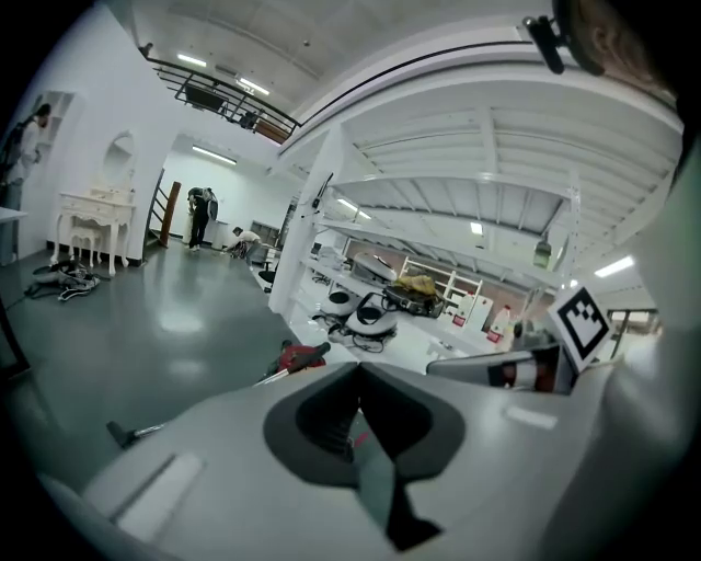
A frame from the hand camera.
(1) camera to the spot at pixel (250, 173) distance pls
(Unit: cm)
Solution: 359 centimetres
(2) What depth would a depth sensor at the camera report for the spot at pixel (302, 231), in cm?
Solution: 166 centimetres
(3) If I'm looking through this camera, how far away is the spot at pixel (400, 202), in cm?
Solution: 149 centimetres
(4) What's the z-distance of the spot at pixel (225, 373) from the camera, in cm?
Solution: 81 centimetres
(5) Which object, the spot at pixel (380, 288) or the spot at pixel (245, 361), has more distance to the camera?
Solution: the spot at pixel (380, 288)
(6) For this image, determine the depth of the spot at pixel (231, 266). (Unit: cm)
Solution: 282 centimetres
